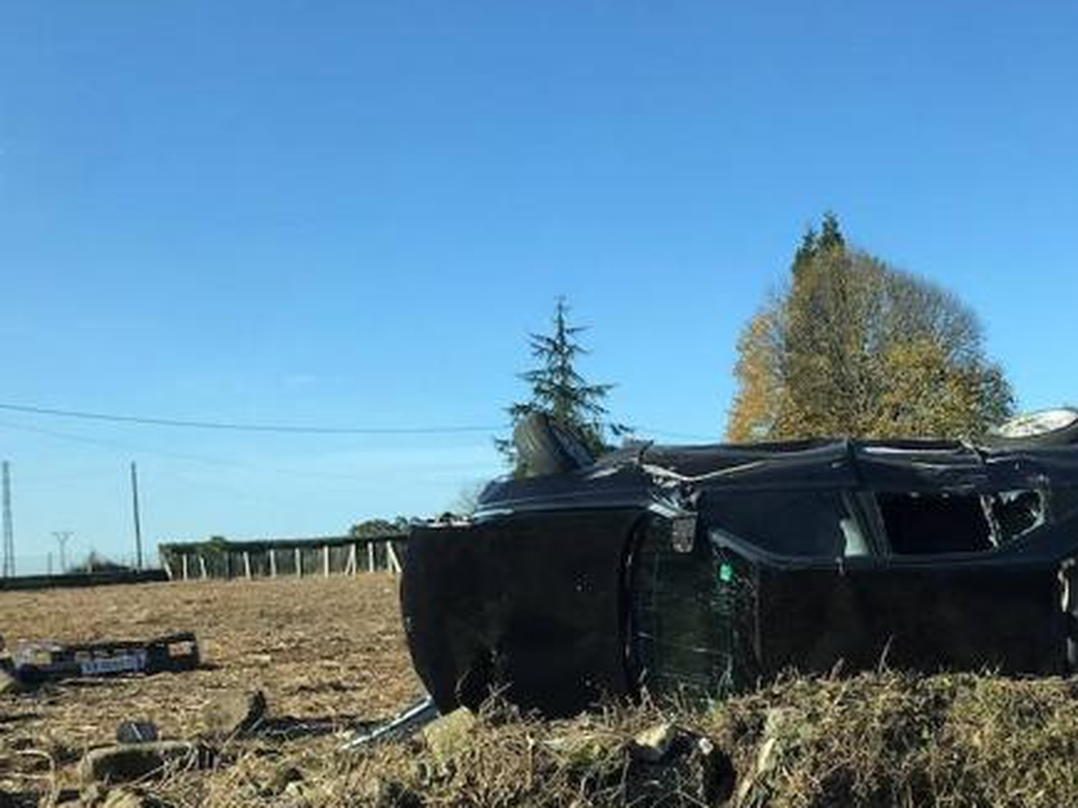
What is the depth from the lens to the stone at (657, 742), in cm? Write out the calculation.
Edges: (633, 738), (681, 738)
Actual size parallel to the image plane ≈ 16.5 cm
Size in the image = 681 − 633 = 48 px
Focal length ≈ 1390 px
Distance from the camera = focal length × actual size ÷ size in the image = 1390 × 16.5 ÷ 48 = 477.8 cm
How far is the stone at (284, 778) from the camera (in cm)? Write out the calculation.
Edges: (260, 779), (304, 779)
Actual size parallel to the image plane ≈ 14.8 cm
Size in the image = 304 − 260 = 44 px
Distance from the camera = focal length × actual size ÷ size in the image = 1390 × 14.8 ÷ 44 = 467.5 cm
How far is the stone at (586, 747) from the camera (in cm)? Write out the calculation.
Edges: (538, 746), (622, 742)
Actual size parallel to the image plane ≈ 28.4 cm
Size in the image = √((622 − 538)² + (746 − 742)²) = 84 px
Distance from the camera = focal length × actual size ÷ size in the image = 1390 × 28.4 ÷ 84 = 470.0 cm
